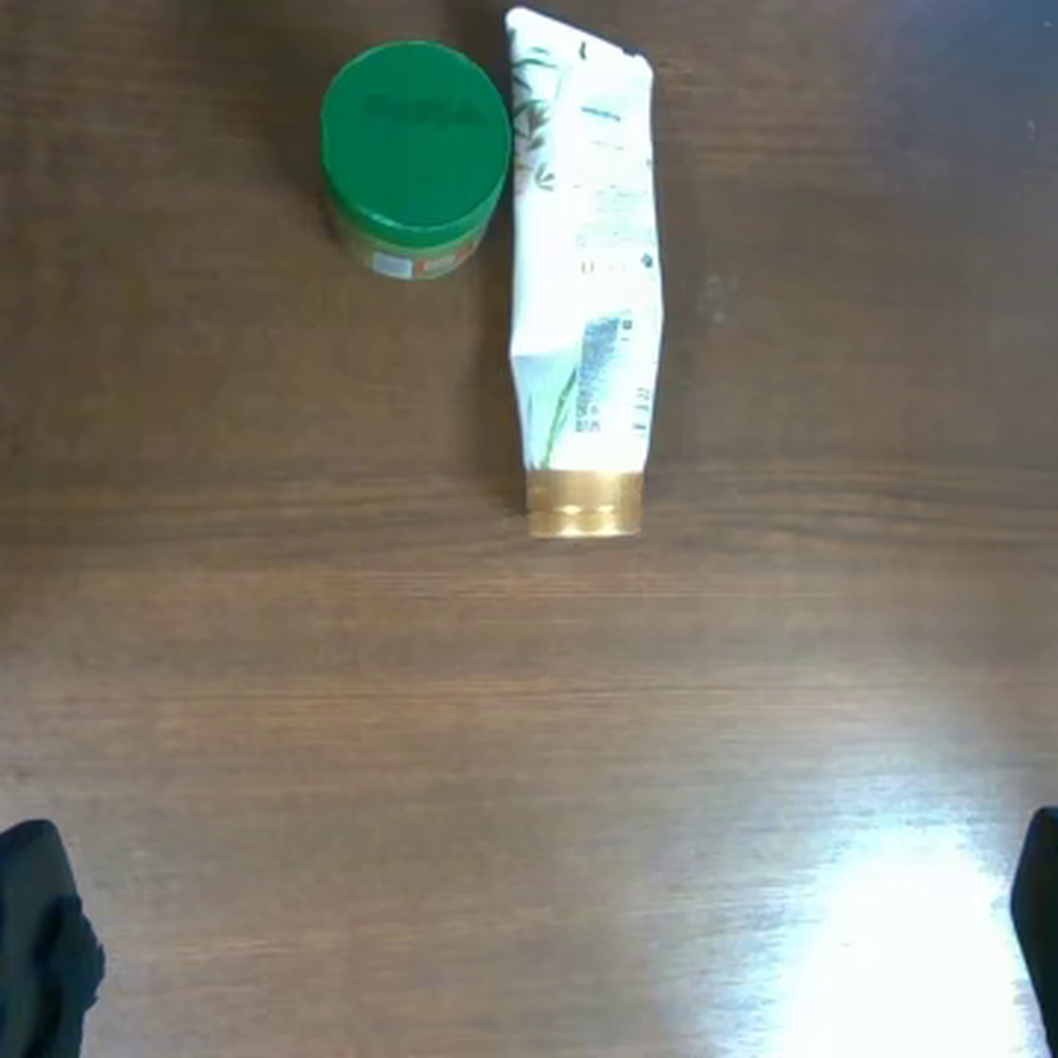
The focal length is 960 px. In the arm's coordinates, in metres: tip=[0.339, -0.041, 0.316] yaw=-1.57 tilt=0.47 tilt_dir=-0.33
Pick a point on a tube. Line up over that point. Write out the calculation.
Tube: pixel (586, 324)
Spot straight below the gripper: (427, 599)
Offset right in the picture ≈ 0.062 m
Offset up in the picture ≈ 0.114 m
Picture right, in the arm's axes = (cos(yaw), sin(yaw)) = (cos(-1.57), sin(-1.57)) = (0.001, -1.000)
Picture up, in the arm's axes = (-sin(yaw), cos(yaw)) = (1.000, 0.001)
Move = offset right × picture right + offset up × picture up = 0.062 × (0.001, -1.000) + 0.114 × (1.000, 0.001) = (0.114, -0.062) m
Goal = tip + move = (0.339, -0.041) + (0.114, -0.062) = (0.453, -0.103) m
Distance to move = √(0.114² + (-0.062)²) = 0.130 m
Already lined up (within 0.02 m)? 0.130 ≥ 0.02, so no
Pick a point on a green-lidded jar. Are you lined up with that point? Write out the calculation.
Green-lidded jar: pixel (415, 119)
Spot straight below the gripper: (427, 599)
Offset right in the picture ≈ -0.008 m
Offset up in the picture ≈ 0.173 m
Picture right, in the arm's axes = (cos(yaw), sin(yaw)) = (cos(-1.57), sin(-1.57)) = (0.001, -1.000)
Picture up, in the arm's axes = (-sin(yaw), cos(yaw)) = (1.000, 0.001)
Move = offset right × picture right + offset up × picture up = -0.008 × (0.001, -1.000) + 0.173 × (1.000, 0.001) = (0.173, 0.008) m
Goal = tip + move = (0.339, -0.041) + (0.173, 0.008) = (0.512, -0.033) m
Distance to move = √(0.173² + 0.008²) = 0.173 m
Lined up (within 0.02 m)? 0.173 ≥ 0.02, so no
